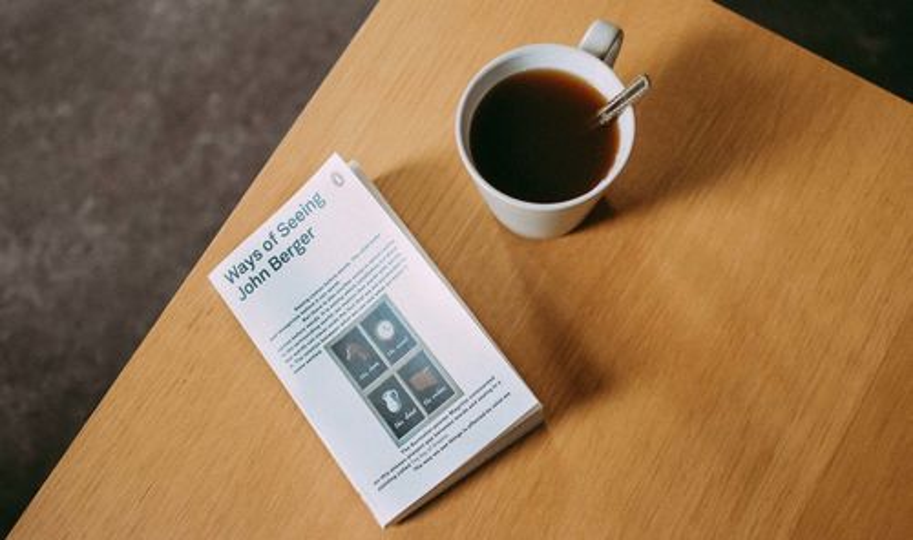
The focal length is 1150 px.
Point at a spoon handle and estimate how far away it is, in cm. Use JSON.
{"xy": [623, 101], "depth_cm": 59.4}
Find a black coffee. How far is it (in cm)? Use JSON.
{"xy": [541, 137], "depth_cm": 63.2}
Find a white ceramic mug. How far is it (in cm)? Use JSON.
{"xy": [568, 62], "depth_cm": 62.1}
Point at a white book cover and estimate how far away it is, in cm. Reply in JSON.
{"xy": [371, 342], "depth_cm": 65.9}
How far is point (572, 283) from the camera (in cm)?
67.7
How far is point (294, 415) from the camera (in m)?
0.68
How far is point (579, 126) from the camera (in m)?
0.63
